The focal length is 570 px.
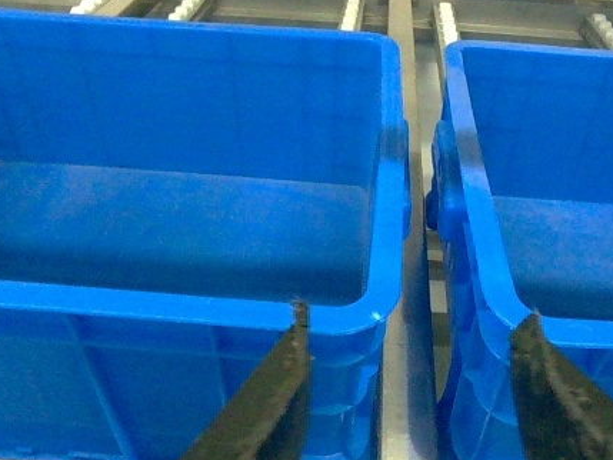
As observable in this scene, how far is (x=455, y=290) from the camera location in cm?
36.3

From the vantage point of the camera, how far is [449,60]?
1.460ft

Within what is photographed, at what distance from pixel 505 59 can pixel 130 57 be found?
33.1cm

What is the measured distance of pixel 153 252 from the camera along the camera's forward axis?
0.523 m

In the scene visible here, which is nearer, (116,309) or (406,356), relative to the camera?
(116,309)

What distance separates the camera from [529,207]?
55.2cm

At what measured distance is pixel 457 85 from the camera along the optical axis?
1.347ft

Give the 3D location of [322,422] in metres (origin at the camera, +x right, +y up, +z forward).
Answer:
(0.009, -0.103, 0.307)

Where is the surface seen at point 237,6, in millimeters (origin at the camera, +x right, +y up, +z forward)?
(-133, 439, 1120)

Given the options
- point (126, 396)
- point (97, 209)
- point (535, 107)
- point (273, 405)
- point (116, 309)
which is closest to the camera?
point (273, 405)

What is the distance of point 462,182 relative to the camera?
13.16 inches

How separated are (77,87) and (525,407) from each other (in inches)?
21.50

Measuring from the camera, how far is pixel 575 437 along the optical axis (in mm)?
73

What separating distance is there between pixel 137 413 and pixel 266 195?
29.1 cm

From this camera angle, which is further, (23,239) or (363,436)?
(23,239)

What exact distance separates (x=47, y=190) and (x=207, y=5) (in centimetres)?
63.6

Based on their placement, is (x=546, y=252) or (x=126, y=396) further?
(x=546, y=252)

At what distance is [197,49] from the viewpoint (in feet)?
1.662

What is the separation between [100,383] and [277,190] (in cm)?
31.3

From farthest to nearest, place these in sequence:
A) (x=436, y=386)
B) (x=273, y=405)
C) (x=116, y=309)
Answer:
(x=436, y=386) → (x=116, y=309) → (x=273, y=405)

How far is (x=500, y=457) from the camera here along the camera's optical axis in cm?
30.6

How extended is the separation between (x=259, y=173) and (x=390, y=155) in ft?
0.856

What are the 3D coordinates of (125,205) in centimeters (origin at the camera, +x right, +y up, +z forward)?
(-17.4, 2.4, 56.8)
